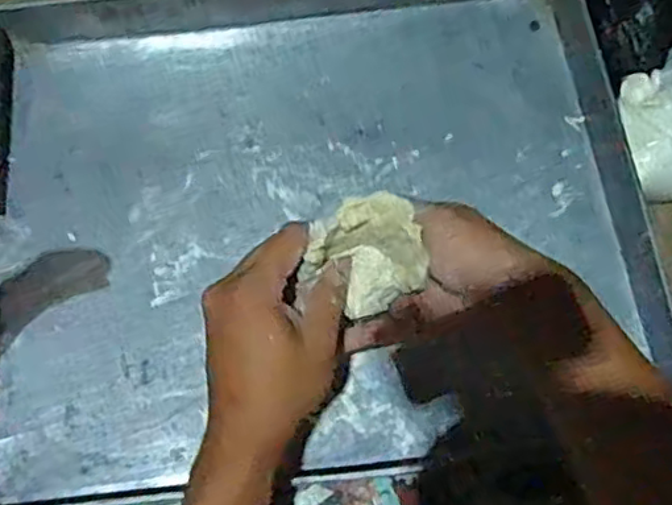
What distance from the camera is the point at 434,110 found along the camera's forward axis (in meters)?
0.649

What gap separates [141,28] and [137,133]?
0.330 ft

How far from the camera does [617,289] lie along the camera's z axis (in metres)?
0.592

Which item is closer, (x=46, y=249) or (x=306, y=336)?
(x=306, y=336)

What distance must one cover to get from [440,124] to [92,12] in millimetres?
319

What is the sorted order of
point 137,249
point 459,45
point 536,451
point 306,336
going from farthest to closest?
1. point 459,45
2. point 137,249
3. point 536,451
4. point 306,336

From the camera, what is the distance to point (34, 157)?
2.014ft

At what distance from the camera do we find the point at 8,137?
0.619m

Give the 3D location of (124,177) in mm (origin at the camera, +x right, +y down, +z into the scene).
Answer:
(-177, -63, 618)

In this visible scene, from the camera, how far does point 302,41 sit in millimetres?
666

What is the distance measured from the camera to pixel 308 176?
624mm

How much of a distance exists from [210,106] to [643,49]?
38.1cm

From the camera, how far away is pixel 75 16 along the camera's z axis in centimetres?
64.0

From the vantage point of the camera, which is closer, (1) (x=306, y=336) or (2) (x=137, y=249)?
(1) (x=306, y=336)

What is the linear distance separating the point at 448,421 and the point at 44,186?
374 millimetres

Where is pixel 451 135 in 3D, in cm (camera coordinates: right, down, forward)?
(10.0, -10.2, 64.1)

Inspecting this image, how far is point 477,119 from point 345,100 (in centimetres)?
11.6

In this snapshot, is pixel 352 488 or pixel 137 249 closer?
pixel 352 488

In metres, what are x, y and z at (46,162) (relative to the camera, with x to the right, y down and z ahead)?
(-0.241, -0.075, 0.615)

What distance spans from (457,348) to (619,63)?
0.298 metres

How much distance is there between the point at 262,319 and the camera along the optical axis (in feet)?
1.334

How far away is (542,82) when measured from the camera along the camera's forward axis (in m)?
0.652

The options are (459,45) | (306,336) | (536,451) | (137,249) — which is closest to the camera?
(306,336)
